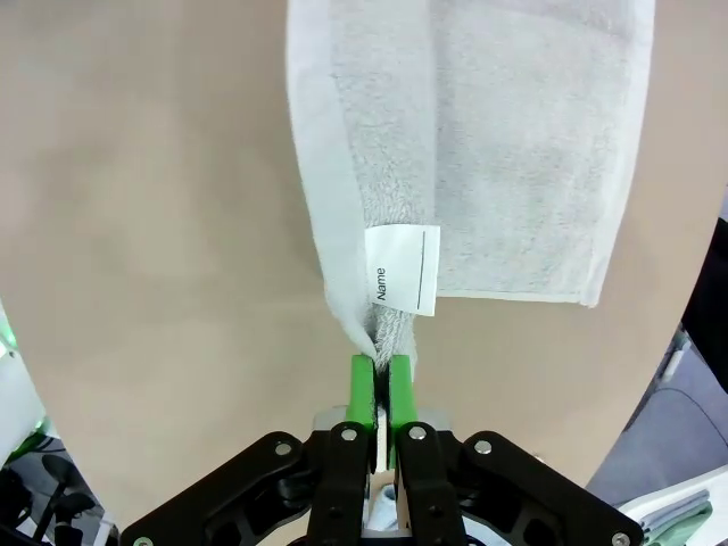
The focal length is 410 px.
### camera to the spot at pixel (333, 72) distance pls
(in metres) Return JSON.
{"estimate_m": 0.195}

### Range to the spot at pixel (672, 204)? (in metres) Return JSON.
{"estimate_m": 0.242}

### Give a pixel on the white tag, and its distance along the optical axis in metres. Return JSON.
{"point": [404, 270], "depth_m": 0.153}

